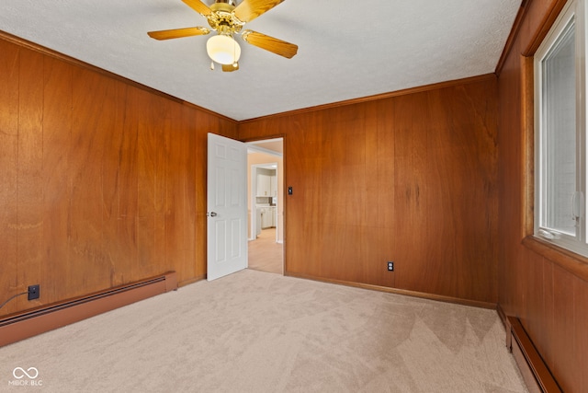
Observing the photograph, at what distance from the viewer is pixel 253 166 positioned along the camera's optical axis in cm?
712

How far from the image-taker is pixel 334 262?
3539 millimetres

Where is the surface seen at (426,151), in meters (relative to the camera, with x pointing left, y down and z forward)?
(-1.52, -0.51, 2.99)

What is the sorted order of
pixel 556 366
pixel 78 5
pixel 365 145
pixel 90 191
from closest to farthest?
1. pixel 556 366
2. pixel 78 5
3. pixel 90 191
4. pixel 365 145

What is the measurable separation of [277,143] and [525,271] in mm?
5087

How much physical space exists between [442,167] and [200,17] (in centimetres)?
271

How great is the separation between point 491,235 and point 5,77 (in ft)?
14.9

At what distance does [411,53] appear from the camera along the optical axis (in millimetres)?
2311

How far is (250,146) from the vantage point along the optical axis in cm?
450

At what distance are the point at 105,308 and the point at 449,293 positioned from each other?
358 cm

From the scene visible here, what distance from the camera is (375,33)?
6.62 feet

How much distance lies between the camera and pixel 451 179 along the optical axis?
2873 mm

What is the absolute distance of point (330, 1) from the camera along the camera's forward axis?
5.56 feet

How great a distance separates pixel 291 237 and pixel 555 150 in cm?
293

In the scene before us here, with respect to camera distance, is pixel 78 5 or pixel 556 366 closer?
pixel 556 366

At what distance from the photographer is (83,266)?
2.50m

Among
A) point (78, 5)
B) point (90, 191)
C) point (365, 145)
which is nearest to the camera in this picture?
point (78, 5)

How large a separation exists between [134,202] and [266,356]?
217 centimetres

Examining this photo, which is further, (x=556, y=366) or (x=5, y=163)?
(x=5, y=163)

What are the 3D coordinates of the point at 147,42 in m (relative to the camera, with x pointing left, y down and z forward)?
(1.21, -1.26, 2.15)

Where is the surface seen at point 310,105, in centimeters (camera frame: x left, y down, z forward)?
(-23, -125, 361)

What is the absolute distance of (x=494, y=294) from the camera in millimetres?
2674

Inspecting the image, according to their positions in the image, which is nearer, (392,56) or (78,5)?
(78,5)
